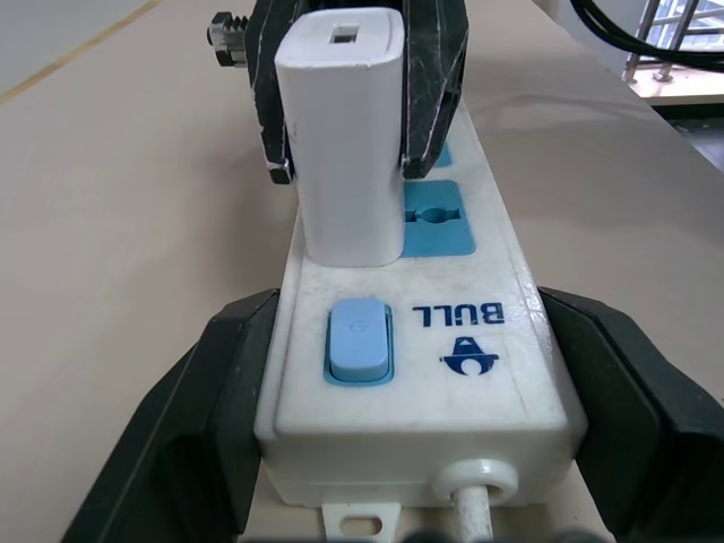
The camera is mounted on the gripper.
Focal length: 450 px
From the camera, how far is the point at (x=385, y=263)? I'd say 3.9 inches.
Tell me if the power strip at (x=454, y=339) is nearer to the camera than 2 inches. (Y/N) N
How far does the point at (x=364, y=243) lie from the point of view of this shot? Roughly 3.8 inches from the viewpoint.
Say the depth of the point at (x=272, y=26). 4.1 inches or so.
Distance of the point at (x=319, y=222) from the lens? Its depth is about 3.6 inches.
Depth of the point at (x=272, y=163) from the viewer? That's 3.6 inches.
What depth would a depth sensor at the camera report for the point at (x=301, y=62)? 2.9 inches, roughly.
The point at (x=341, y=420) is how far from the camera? 2.9 inches.
